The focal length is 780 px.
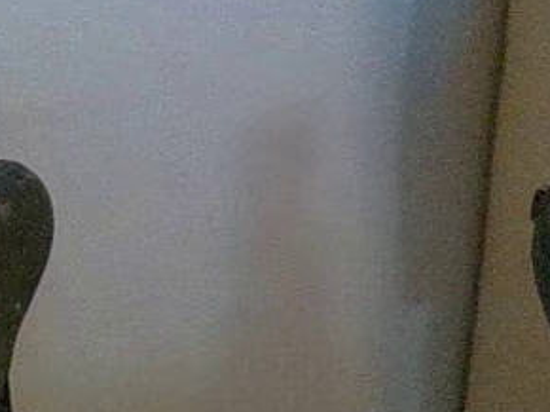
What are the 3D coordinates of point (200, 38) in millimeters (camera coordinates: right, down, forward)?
(-48, -106, 488)

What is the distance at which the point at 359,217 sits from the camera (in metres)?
0.617

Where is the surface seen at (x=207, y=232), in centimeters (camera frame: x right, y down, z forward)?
(-5.0, 2.0, 57.3)

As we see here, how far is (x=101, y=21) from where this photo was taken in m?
0.459

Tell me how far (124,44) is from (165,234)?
0.149 metres

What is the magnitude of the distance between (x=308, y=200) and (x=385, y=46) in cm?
12.9

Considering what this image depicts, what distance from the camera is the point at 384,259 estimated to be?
0.651 meters

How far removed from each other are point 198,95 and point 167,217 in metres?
0.095

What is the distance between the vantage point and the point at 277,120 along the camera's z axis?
541 mm

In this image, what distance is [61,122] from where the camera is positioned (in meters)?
0.483

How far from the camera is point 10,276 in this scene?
0.282 ft

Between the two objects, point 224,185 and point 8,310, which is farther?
point 224,185

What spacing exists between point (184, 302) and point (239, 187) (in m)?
0.105

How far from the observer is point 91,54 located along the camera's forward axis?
1.533 feet

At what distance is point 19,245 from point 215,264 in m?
0.504

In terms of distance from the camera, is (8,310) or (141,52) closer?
(8,310)

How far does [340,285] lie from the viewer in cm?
65.2

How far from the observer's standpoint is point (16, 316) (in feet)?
0.294

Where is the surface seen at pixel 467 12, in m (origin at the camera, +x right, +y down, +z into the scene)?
(0.132, -0.134, 0.538)

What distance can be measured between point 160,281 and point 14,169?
1.614 ft
